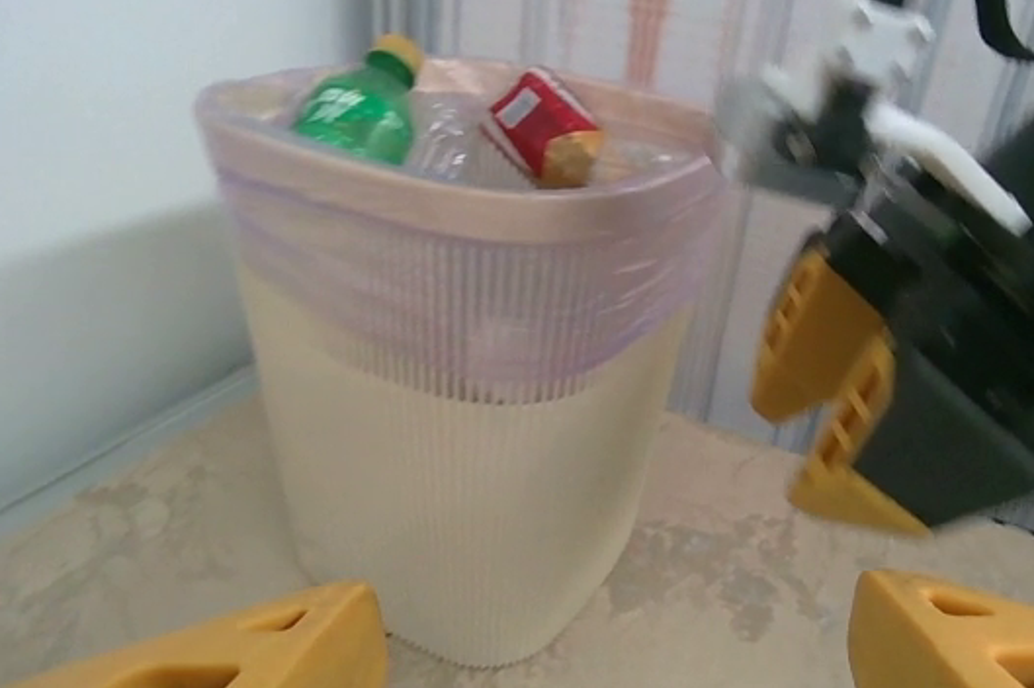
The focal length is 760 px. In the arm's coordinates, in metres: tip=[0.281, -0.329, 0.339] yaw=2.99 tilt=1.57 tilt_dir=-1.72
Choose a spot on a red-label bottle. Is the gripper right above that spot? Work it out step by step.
Red-label bottle: pixel (544, 128)
Spot straight below the gripper: below the picture
Gap right in the picture ≈ -0.037 m
Gap up in the picture ≈ 0.410 m
Picture right, in the arm's axes = (cos(yaw), sin(yaw)) = (cos(2.99), sin(2.99)) = (-0.989, 0.151)
Picture up, in the arm's axes = (-sin(yaw), cos(yaw)) = (-0.151, -0.989)
Move = gap right × picture right + gap up × picture up = -0.037 × (-0.989, 0.151) + 0.410 × (-0.151, -0.989) = (-0.025, -0.411) m
Goal = tip + move = (0.281, -0.329) + (-0.025, -0.411) = (0.256, -0.740) m
Length of the move = √((-0.025)² + (-0.411)²) = 0.412 m
Lined up (within 0.02 m)? 0.412 ≥ 0.02, so no
